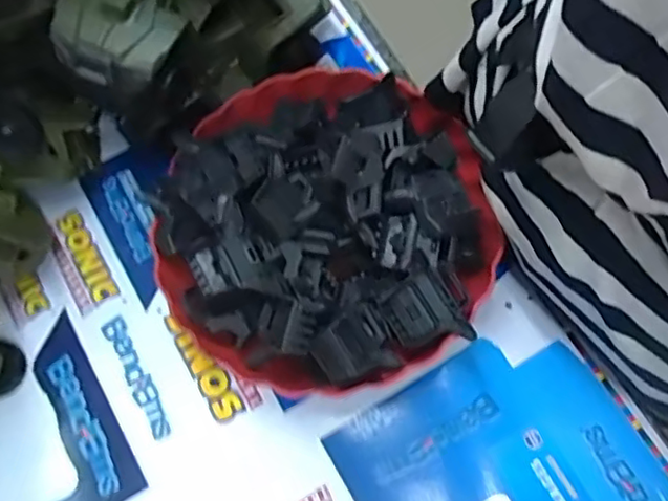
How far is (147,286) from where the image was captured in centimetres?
53.1

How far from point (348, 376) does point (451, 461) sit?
105mm

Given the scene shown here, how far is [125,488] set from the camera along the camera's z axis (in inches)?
18.70

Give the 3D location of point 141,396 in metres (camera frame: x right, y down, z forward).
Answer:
(-0.142, 0.108, 0.497)

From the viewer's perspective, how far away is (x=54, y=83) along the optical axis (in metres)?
0.538

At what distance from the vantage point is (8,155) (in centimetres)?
48.8

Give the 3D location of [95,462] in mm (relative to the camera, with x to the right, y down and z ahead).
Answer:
(-169, 151, 483)

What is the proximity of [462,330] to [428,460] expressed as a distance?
10.0 cm

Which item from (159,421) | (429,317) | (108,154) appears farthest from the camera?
(108,154)

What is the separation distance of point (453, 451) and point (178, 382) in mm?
208

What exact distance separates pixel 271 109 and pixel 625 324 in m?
0.303

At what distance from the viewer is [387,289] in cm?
47.3

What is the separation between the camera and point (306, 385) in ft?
1.462

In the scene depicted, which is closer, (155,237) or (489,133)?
(489,133)

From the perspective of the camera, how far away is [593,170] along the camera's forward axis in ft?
0.963

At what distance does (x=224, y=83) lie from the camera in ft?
1.778

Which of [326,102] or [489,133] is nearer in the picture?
[489,133]

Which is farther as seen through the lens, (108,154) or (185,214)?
(108,154)

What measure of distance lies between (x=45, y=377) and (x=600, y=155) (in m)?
0.425

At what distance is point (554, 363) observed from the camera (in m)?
0.477

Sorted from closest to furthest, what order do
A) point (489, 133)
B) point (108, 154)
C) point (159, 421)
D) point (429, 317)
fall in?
point (489, 133), point (429, 317), point (159, 421), point (108, 154)

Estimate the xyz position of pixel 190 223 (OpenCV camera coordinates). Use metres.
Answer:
(-0.101, -0.019, 0.474)

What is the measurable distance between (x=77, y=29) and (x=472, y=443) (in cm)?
37.7
